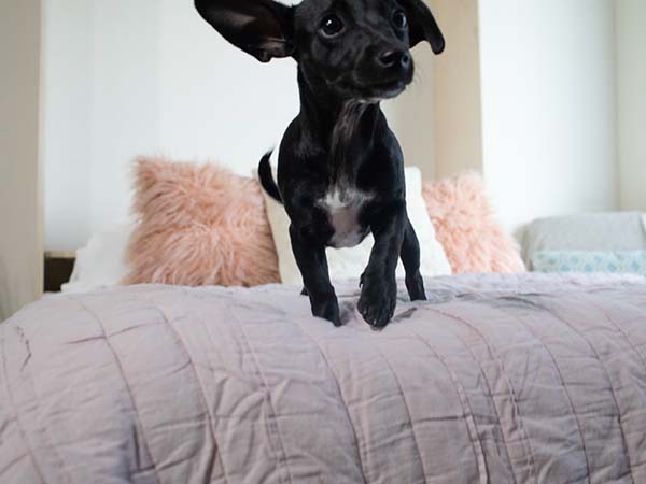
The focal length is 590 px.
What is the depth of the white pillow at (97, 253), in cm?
164.6
